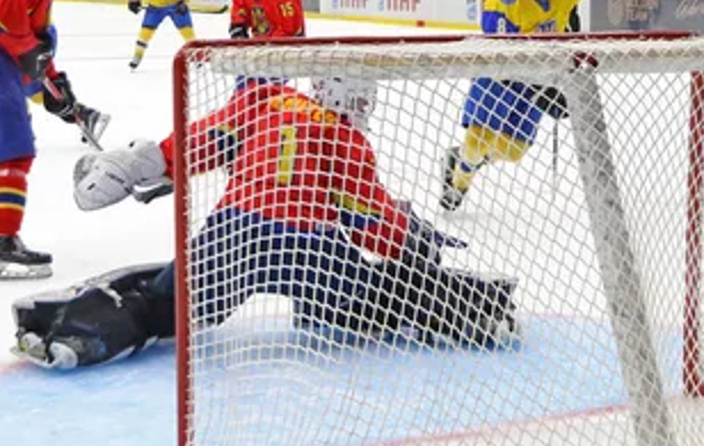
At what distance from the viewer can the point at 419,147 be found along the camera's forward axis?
2.50 m

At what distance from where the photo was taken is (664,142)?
2.55 metres

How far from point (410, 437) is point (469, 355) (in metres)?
0.27

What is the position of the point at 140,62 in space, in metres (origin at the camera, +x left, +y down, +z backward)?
(1.81, -1.37, -11.67)

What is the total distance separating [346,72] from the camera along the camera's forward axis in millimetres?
2197

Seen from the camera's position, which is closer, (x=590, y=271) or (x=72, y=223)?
(x=590, y=271)

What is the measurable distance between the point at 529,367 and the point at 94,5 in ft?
61.0

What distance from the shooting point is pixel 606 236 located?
2.37 metres

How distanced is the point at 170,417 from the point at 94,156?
562mm

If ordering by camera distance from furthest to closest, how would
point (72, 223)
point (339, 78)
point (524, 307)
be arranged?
point (72, 223) → point (524, 307) → point (339, 78)

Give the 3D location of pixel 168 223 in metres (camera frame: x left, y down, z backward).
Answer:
(0.68, 0.00, -5.10)

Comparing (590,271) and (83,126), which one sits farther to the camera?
(83,126)

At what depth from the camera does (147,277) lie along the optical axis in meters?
3.33

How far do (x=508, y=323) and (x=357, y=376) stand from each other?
1.06ft

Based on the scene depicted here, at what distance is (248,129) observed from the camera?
106 inches

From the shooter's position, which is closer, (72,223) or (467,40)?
(467,40)

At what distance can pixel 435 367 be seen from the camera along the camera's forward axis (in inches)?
104

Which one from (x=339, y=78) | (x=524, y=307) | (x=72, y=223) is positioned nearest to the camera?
(x=339, y=78)

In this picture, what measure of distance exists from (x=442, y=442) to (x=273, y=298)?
679 millimetres

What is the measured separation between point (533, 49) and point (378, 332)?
2.34 feet

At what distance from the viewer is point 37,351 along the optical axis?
3.19 m

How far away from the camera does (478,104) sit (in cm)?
309

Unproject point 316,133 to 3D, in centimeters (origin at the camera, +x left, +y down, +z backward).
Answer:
(7, -18, -274)
